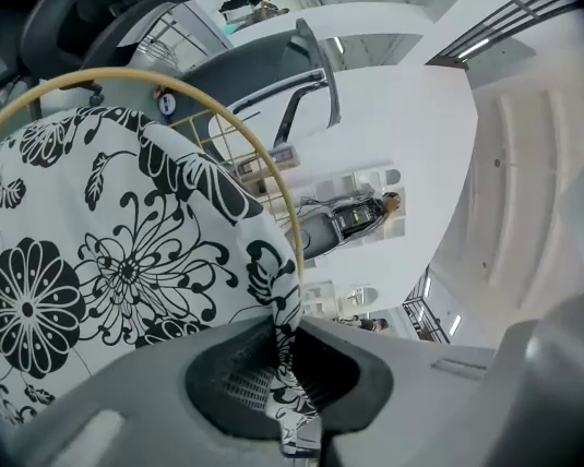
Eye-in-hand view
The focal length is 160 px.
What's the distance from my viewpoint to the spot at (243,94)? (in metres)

0.73

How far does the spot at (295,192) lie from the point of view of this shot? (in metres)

1.64

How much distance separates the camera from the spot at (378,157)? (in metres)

1.87

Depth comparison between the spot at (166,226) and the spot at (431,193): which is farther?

spot at (431,193)

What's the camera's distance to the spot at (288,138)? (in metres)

0.96

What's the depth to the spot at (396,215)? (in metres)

2.01

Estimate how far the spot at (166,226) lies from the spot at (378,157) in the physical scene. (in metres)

2.32

